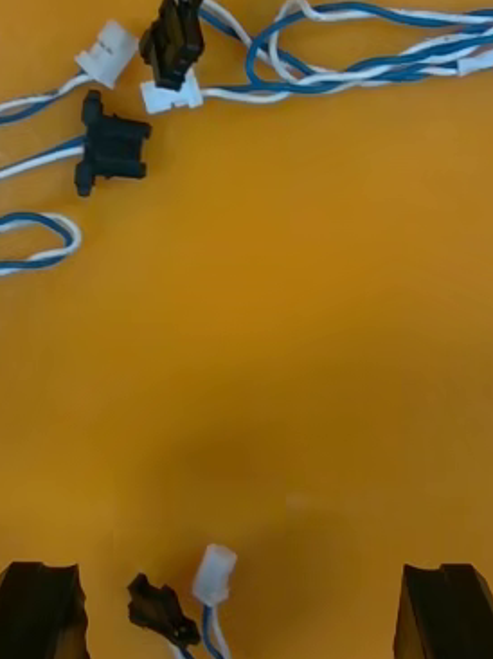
Point <258, 40> sits 3.9in from the camera.
From point <168, 71> to point <353, 634> it is 4.3in.
Comparing point <224, 326> with point <353, 634>, the object at greater depth is point <353, 634>.
From the lens, point <141, 296> is about 4.6in away.
Point <168, 71> and point <143, 279> differ in depth, and the closer of them is point <168, 71>.
Relative to the camera, point <35, 215> sits at a depth of 4.2in.
